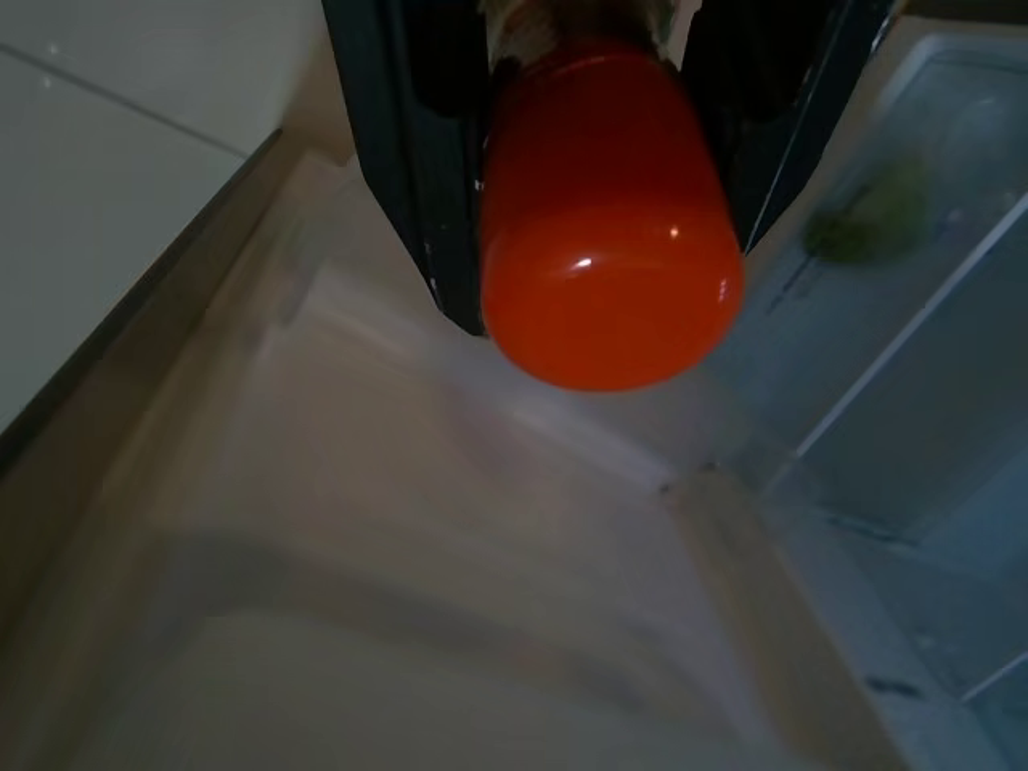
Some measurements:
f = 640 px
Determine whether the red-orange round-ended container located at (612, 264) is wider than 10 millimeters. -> Yes.
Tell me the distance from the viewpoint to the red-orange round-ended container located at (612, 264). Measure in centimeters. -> About 6.0 centimeters from the camera.
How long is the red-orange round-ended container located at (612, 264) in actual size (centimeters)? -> It measures roughly 3.8 centimeters.
